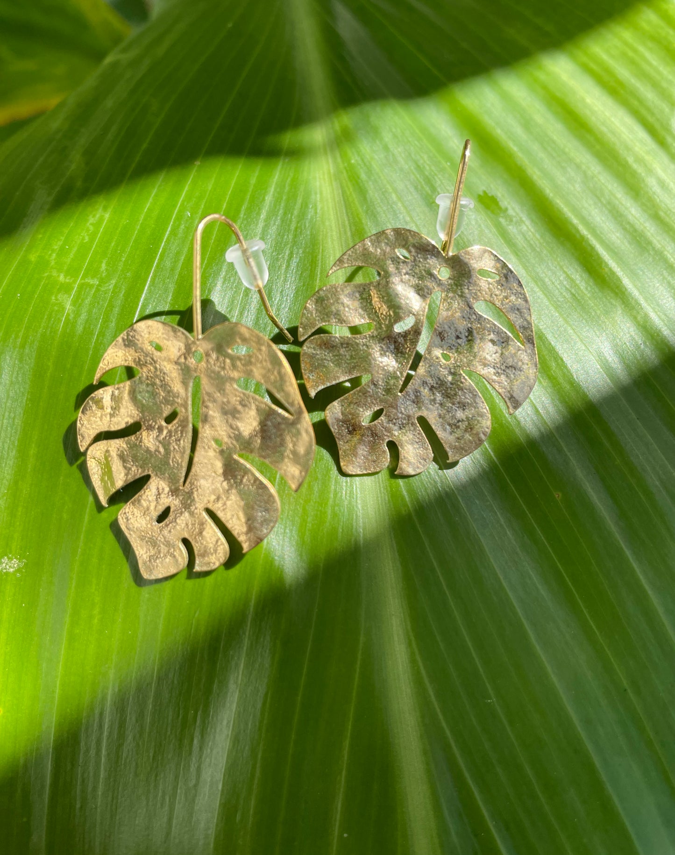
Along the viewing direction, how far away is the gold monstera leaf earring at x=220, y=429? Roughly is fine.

9 centimetres.

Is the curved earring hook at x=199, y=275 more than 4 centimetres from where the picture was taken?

Yes.

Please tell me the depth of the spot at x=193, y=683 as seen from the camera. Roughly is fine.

9 centimetres.

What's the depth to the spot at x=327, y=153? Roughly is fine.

12 centimetres.

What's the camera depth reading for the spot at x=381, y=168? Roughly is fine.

11 centimetres.

